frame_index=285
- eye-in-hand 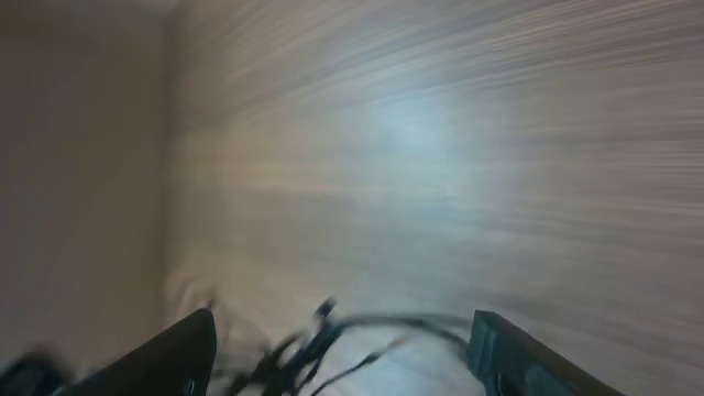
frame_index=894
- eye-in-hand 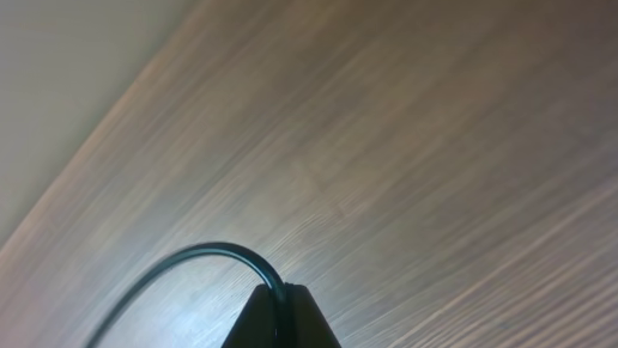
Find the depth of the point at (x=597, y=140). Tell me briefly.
35.2 centimeters, roughly.

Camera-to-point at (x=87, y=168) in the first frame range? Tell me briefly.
73.5 centimeters, roughly.

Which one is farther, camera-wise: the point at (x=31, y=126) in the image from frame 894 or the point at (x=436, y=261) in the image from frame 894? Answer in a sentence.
The farther one is the point at (x=31, y=126) in the image from frame 894.

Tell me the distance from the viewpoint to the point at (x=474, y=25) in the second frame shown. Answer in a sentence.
That's 40.0 centimeters.

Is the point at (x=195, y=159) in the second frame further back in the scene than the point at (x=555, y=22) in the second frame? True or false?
true

